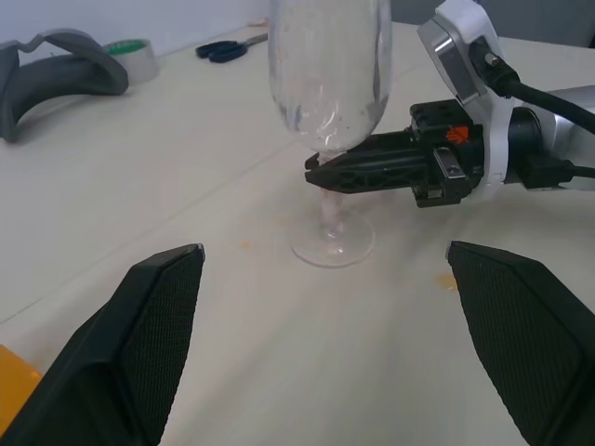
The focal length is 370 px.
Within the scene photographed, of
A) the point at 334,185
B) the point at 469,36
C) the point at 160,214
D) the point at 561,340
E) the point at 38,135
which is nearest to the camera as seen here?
the point at 561,340

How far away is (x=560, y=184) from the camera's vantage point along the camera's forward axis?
204 millimetres

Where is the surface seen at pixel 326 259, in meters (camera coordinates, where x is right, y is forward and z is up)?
(0.022, 0.273, -0.024)

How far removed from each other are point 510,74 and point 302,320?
0.176 meters

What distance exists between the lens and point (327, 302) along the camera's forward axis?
0.249 m

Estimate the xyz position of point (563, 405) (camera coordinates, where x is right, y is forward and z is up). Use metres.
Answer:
(0.044, 0.061, -0.030)

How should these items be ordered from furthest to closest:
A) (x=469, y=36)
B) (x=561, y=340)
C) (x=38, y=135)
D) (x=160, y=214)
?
(x=38, y=135)
(x=160, y=214)
(x=469, y=36)
(x=561, y=340)

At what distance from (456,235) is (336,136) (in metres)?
0.138

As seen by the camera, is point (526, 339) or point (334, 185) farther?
point (334, 185)

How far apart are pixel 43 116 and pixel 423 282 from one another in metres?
0.542

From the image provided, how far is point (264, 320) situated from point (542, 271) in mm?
190

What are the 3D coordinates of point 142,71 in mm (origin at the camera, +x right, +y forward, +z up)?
(-239, 564, 242)

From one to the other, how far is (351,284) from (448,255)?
0.155 meters

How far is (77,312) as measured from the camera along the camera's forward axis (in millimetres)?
257

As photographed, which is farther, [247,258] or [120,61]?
[120,61]

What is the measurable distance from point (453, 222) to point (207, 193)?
214mm

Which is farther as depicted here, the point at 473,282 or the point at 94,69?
the point at 94,69

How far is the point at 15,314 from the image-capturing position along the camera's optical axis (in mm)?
260

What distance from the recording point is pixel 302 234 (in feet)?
0.964

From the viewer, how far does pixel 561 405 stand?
0.061 metres

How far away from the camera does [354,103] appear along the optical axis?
17.9 centimetres

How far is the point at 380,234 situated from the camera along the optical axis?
11.23 inches

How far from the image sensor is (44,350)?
234 mm
